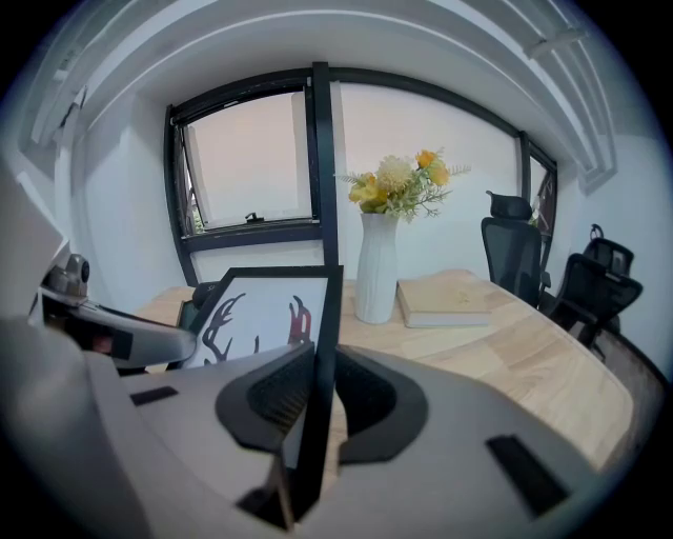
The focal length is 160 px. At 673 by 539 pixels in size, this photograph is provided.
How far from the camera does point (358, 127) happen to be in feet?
2.175

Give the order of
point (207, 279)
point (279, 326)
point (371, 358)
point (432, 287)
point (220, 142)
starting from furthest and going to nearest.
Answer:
point (207, 279)
point (220, 142)
point (432, 287)
point (279, 326)
point (371, 358)

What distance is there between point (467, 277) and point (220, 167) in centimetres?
139.2

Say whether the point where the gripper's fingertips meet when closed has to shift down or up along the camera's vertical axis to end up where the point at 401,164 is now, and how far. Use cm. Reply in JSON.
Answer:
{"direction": "up", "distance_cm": 21.9}

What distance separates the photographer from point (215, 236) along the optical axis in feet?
2.522

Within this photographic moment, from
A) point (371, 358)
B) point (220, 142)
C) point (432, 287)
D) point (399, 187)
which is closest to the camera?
point (371, 358)

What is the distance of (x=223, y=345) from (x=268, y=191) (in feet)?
3.116

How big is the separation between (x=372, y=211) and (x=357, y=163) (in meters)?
0.652

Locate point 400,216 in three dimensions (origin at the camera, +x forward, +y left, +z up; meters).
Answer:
(0.242, -0.117, 0.088)

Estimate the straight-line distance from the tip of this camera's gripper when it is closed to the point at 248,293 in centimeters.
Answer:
9.4

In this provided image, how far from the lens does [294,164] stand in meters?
0.796

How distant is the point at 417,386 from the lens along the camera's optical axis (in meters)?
0.054

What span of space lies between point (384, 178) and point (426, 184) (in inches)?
2.58

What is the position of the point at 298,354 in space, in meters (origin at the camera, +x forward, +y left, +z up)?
(0.091, 0.019, -0.053)

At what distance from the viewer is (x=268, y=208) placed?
0.911m

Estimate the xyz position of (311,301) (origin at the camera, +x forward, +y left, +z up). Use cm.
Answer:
(14.0, 1.6, -2.9)

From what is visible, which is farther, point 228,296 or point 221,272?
point 221,272

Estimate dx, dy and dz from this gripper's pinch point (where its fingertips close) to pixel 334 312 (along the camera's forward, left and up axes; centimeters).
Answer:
(2.5, -1.2, 1.7)

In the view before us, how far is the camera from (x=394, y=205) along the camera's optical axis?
234 millimetres

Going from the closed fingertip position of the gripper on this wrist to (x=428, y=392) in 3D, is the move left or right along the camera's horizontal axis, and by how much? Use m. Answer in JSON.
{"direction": "right", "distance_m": 0.047}

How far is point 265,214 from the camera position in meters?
0.925

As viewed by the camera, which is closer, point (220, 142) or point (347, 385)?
point (347, 385)

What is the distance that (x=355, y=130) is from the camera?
0.667m

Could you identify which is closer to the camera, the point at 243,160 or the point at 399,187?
the point at 399,187

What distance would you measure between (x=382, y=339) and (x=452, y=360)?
0.456 feet

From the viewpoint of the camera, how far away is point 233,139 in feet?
2.248

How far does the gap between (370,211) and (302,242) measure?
62.7 centimetres
